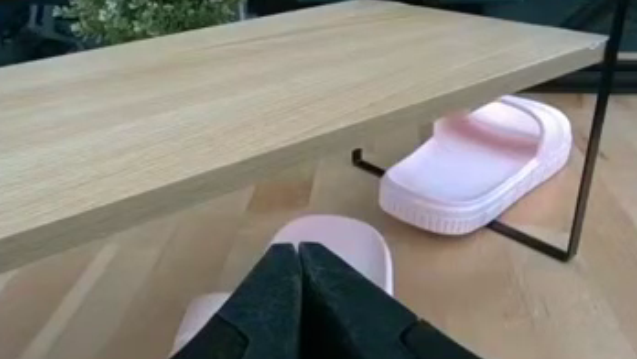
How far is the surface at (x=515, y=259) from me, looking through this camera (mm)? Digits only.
416
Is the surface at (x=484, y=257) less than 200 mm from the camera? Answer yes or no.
no
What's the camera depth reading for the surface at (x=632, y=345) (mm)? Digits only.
344
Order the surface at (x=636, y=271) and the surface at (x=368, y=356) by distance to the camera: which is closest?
surface at (x=368, y=356)
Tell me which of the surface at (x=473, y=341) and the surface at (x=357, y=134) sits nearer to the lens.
surface at (x=357, y=134)
